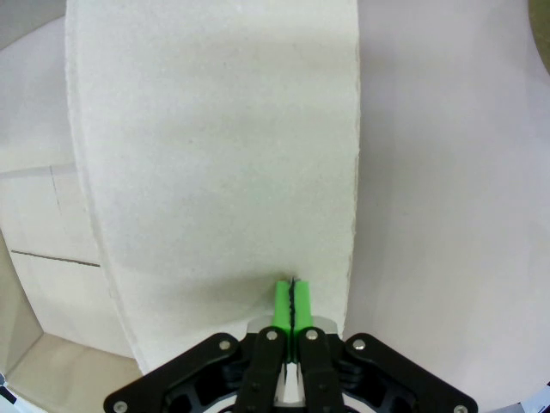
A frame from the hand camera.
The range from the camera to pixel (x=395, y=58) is 16.4 cm.
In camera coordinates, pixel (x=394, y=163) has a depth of 18.9 cm.
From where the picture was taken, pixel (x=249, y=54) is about 11.7 cm away.
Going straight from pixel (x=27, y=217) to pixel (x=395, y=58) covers 34.9 cm.
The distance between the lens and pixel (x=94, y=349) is 29.4 cm.
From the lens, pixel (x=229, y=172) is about 13.4 cm away.
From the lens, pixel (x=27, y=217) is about 23.7 cm away.
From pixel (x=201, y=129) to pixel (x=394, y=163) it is 12.7 cm.
